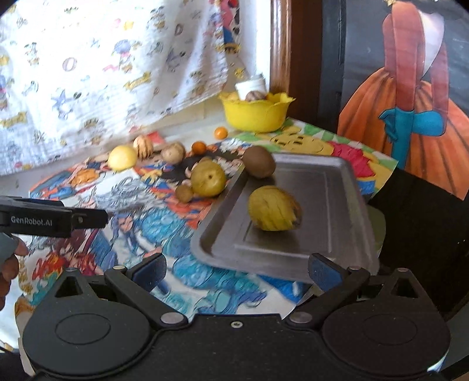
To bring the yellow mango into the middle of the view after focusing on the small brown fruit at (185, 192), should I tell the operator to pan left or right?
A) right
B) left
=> A
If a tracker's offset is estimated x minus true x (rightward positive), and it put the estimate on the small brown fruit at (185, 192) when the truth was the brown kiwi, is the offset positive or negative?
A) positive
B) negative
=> B
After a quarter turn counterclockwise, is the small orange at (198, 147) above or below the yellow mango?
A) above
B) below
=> B
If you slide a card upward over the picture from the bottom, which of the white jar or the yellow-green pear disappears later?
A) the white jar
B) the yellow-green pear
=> A
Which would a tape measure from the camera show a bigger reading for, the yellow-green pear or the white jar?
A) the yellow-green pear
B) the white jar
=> B
